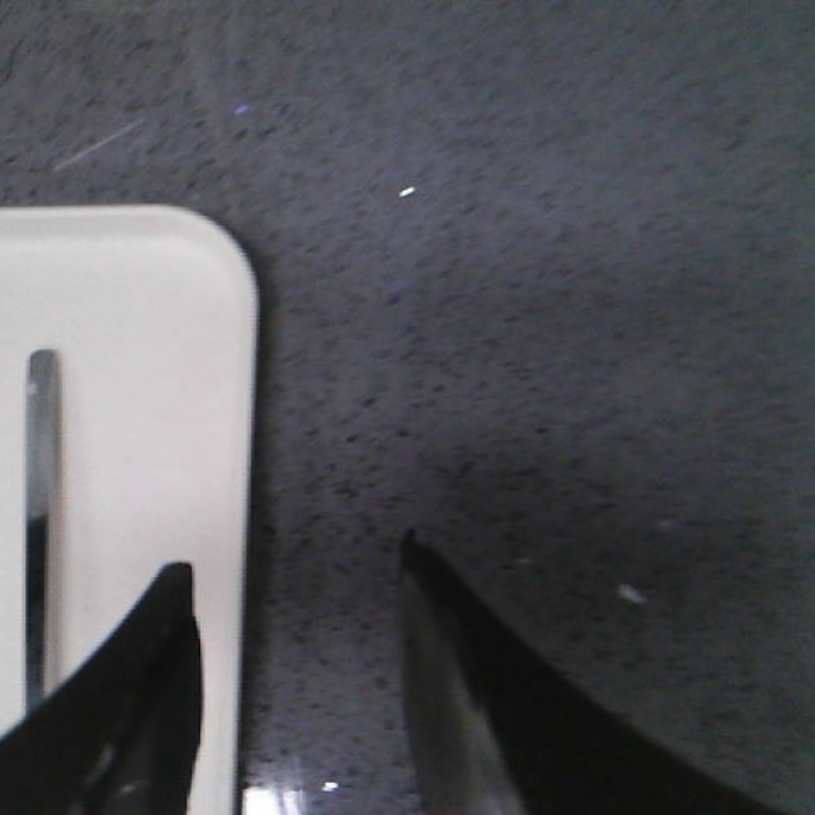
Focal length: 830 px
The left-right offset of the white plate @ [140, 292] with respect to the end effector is five centimetres to the left.
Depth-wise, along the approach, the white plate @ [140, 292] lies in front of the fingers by sixteen centimetres.
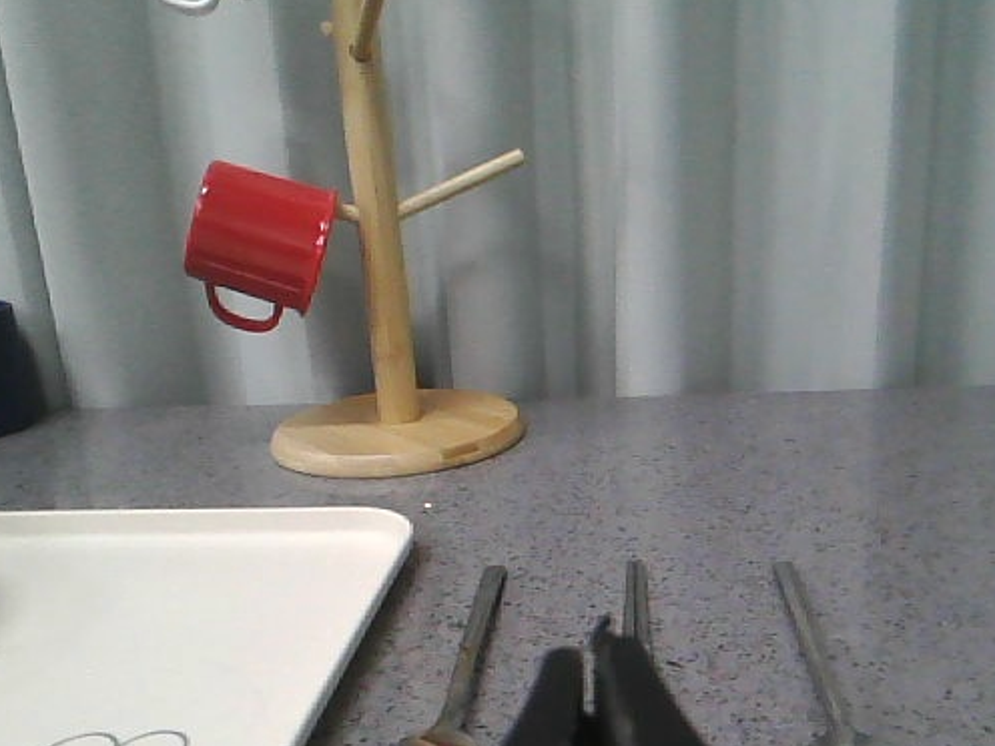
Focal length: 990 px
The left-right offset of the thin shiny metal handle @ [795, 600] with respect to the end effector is eight centimetres to the right.
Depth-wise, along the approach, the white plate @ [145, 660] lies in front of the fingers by twenty-one centimetres.
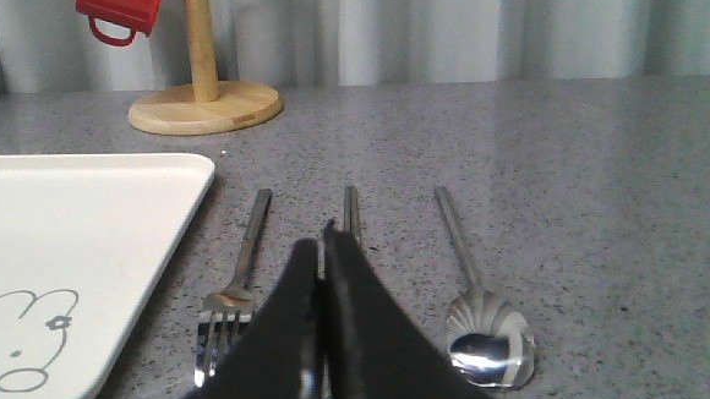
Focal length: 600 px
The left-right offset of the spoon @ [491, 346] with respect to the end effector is seven centimetres to the right.
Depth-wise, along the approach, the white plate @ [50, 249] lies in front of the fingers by twenty-one centimetres.
